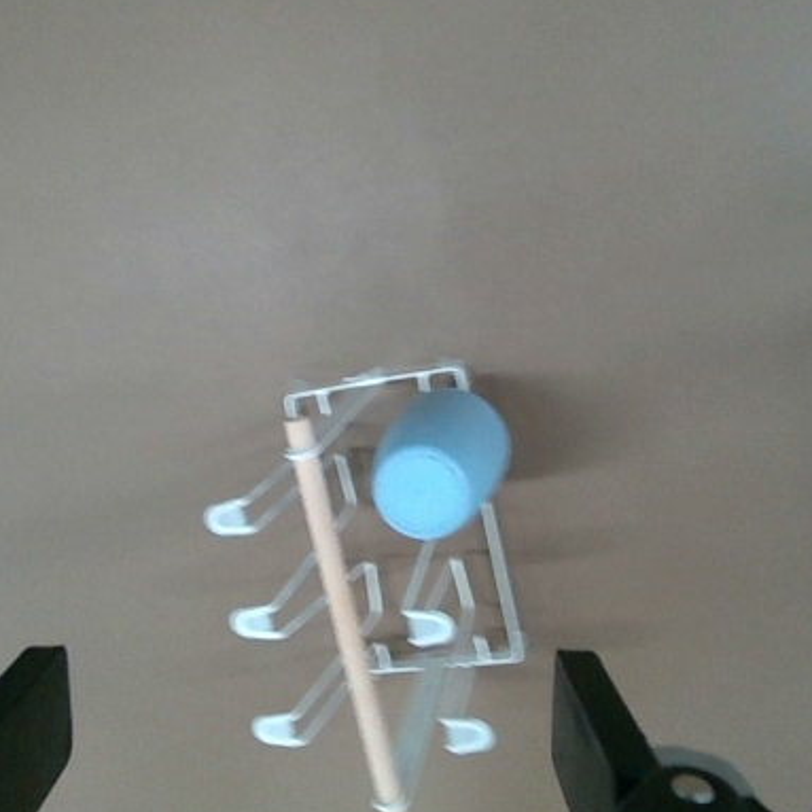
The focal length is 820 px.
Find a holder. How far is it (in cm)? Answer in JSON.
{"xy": [488, 656], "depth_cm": 62.3}
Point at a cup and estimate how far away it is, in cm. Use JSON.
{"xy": [442, 463], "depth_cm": 43.4}
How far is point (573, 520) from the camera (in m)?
0.590
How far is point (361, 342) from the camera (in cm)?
59.9
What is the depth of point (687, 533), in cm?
57.2
